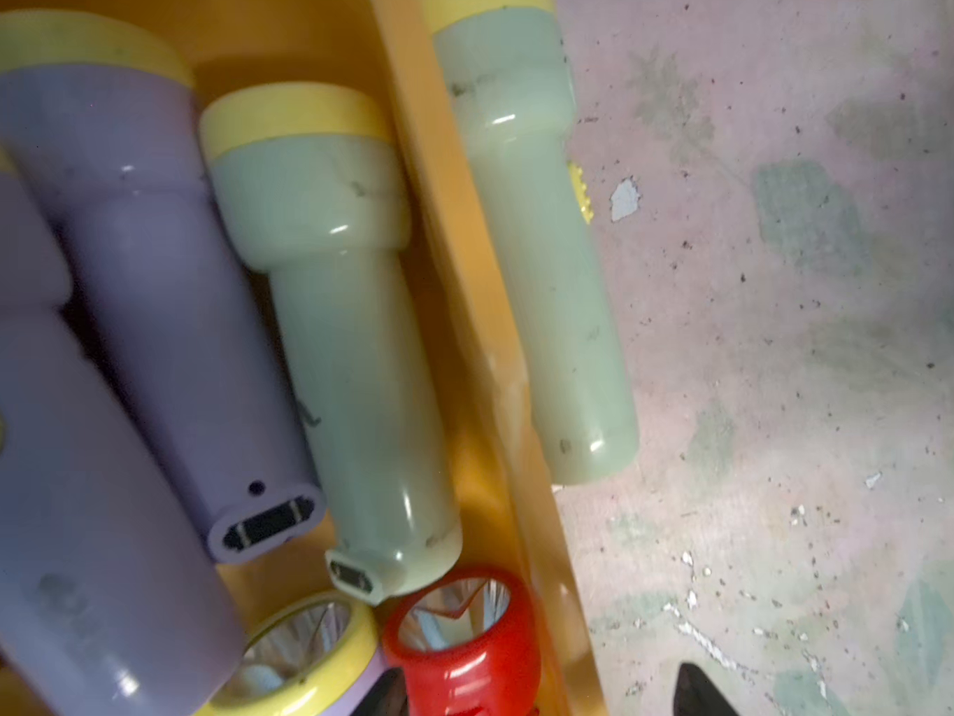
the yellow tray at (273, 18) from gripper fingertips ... 17 centimetres
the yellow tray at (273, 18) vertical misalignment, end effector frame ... 12 centimetres up
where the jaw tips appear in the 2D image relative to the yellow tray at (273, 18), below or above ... below
